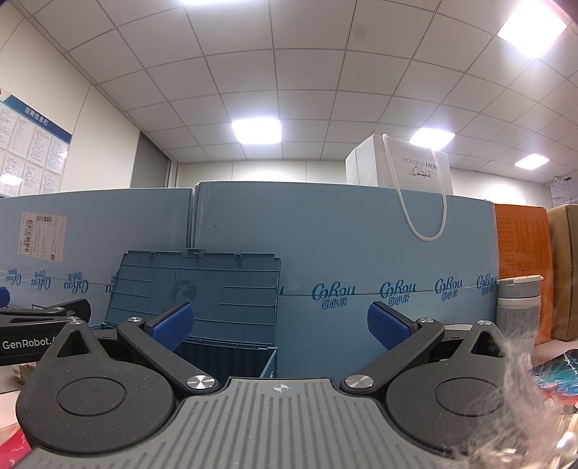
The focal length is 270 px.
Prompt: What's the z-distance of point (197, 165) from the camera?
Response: That's 421.7 centimeters.

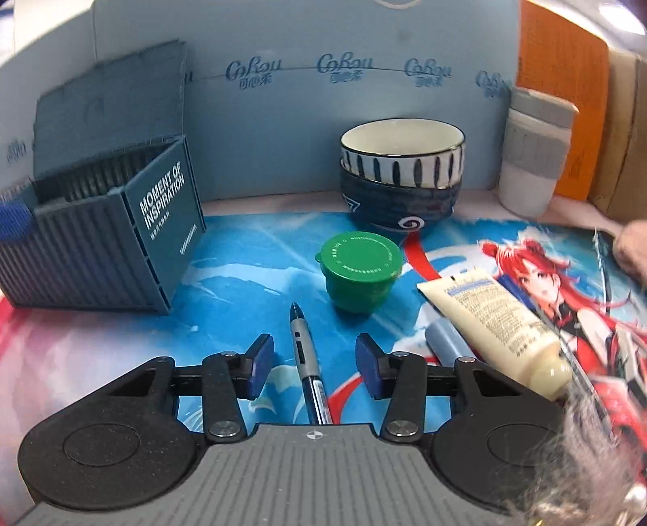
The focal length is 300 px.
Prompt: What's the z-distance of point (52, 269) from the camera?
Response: That's 16.4 centimeters.

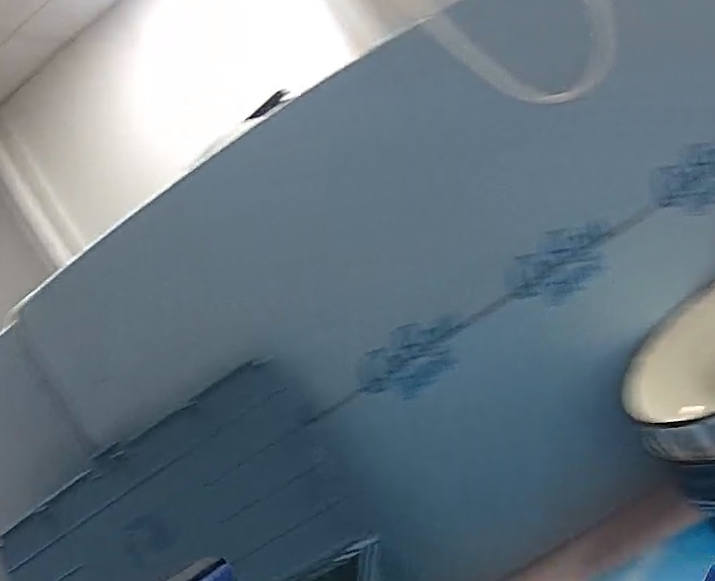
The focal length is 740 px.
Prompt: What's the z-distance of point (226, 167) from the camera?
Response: That's 36.1 centimeters.

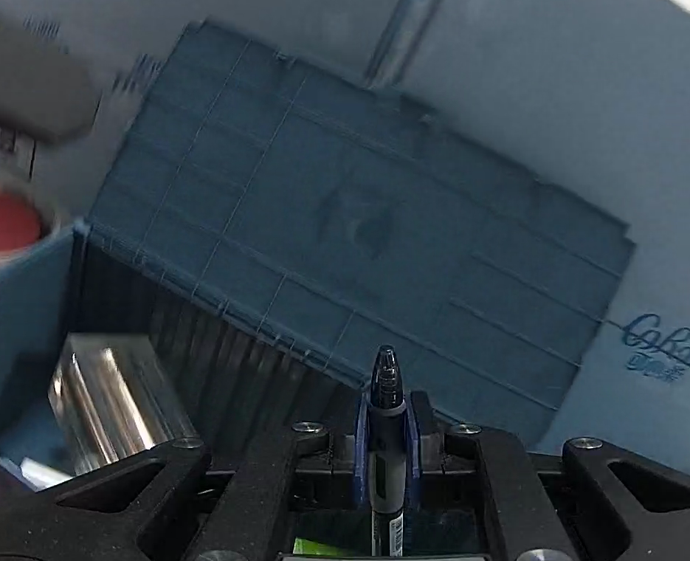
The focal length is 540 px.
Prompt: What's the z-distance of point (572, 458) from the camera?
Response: That's 8.3 centimeters.

